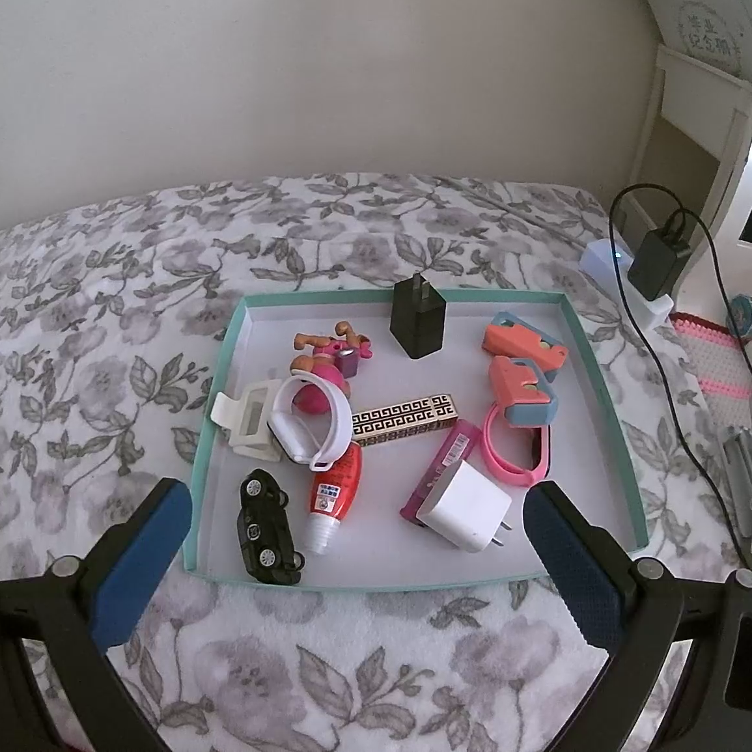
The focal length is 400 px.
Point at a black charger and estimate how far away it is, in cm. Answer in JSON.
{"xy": [417, 320], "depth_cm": 28.9}
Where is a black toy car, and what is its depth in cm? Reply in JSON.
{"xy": [266, 515], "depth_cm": 21.9}
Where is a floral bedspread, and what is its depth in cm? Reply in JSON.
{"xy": [55, 375], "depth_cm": 33.3}
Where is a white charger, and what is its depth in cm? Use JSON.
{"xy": [468, 508], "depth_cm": 21.1}
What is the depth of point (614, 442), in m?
0.245
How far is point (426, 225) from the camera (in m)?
0.439
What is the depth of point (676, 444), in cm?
25.5
